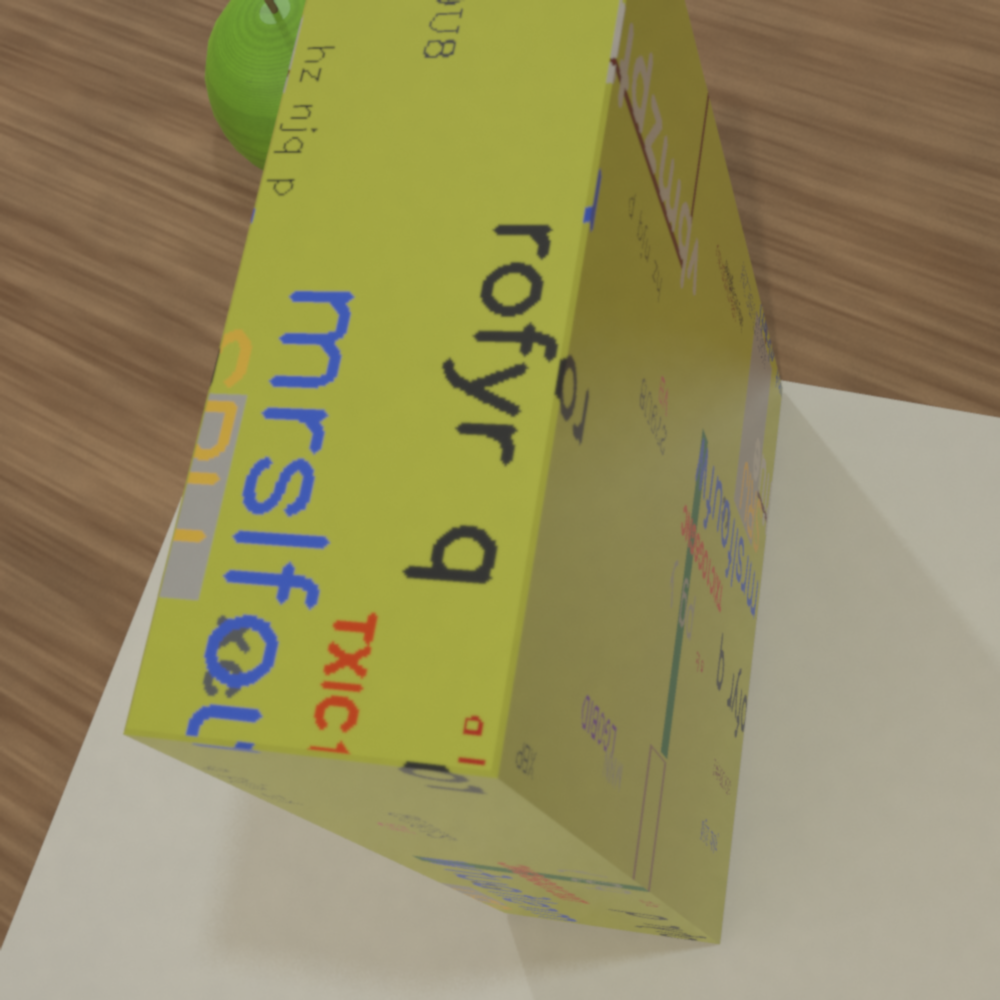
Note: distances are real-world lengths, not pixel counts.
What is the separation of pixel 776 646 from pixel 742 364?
0.276 ft

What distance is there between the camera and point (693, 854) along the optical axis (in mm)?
344

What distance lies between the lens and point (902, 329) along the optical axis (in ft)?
1.439

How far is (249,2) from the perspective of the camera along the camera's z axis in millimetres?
469

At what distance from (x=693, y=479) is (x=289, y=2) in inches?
8.99

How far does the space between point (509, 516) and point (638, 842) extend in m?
0.098

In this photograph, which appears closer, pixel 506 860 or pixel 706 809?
pixel 506 860

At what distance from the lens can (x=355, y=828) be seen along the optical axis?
28.3cm

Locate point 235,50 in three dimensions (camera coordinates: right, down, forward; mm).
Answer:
(-80, -136, 466)

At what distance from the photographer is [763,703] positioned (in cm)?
40.7

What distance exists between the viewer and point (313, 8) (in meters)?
0.263

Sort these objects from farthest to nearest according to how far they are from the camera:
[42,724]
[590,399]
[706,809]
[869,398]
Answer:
[42,724] → [869,398] → [706,809] → [590,399]

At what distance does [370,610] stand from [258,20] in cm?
29.9

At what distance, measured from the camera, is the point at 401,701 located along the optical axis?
211mm

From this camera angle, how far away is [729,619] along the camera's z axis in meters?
0.373

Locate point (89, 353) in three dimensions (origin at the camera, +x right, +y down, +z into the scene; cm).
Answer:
(-13.8, -4.9, 51.6)

